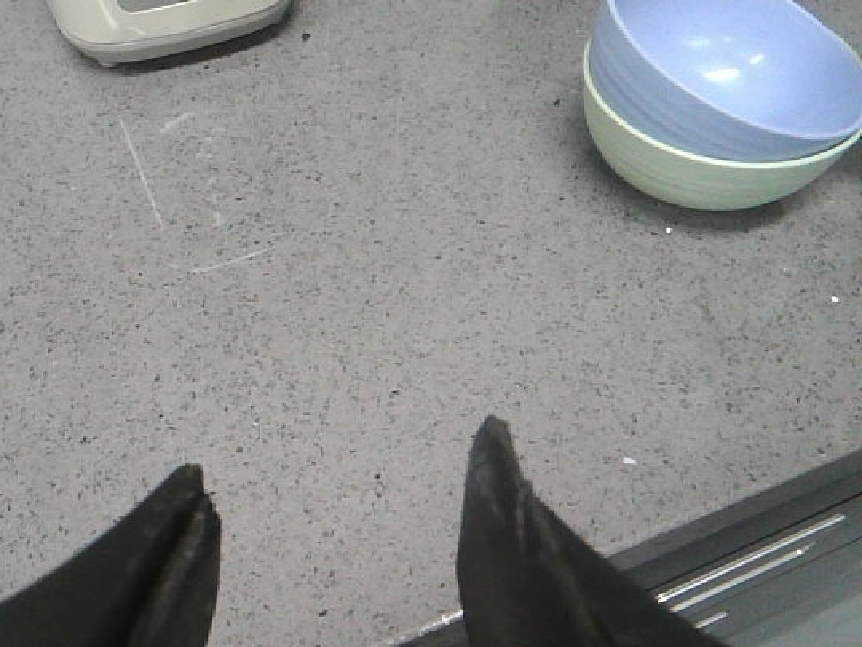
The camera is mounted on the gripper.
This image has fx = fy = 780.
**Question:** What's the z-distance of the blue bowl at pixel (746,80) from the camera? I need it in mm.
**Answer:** around 416 mm

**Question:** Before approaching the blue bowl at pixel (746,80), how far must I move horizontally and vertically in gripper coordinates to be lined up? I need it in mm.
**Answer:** right by 212 mm, up by 59 mm

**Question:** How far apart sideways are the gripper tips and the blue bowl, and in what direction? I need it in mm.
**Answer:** right by 212 mm

